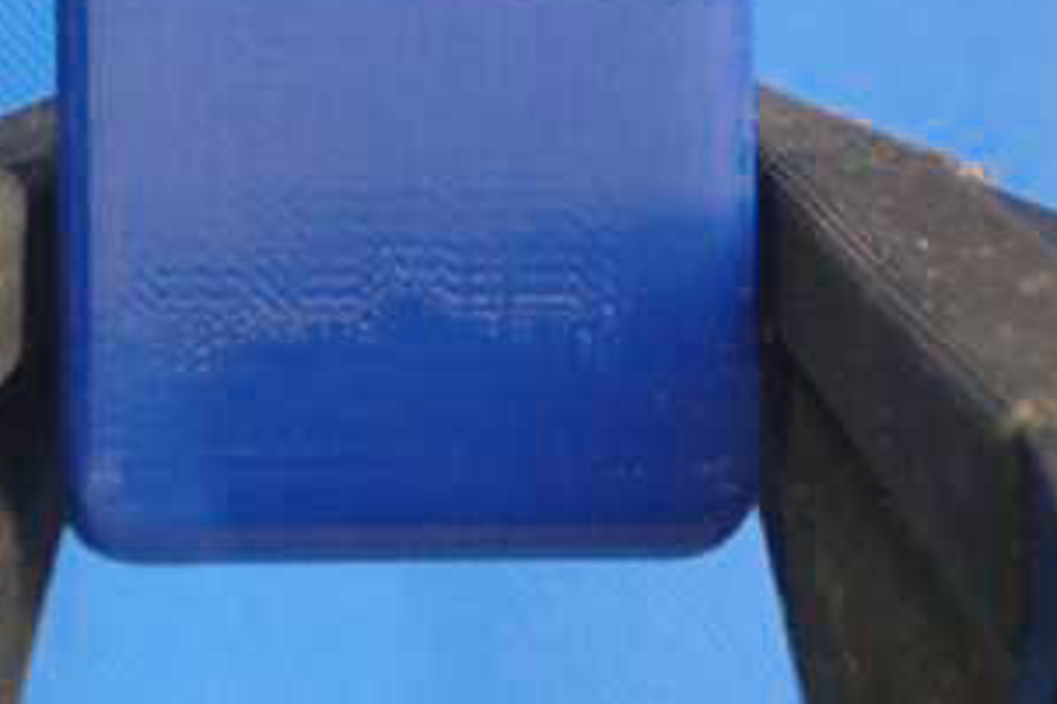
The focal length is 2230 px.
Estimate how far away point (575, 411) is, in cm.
12.7
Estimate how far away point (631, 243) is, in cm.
12.8
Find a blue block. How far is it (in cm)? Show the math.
Position in the image: (411, 166)
Opposite edges: (63, 231), (752, 224)
Span in the image = √((752 - 63)² + (231 - 224)²) = 689 px
Physical span ≈ 4.0 cm
Distance from the camera = focal length × physical span / span in the image = 2230 × 4.0 / 689 = 12.9 cm
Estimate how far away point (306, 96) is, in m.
0.128
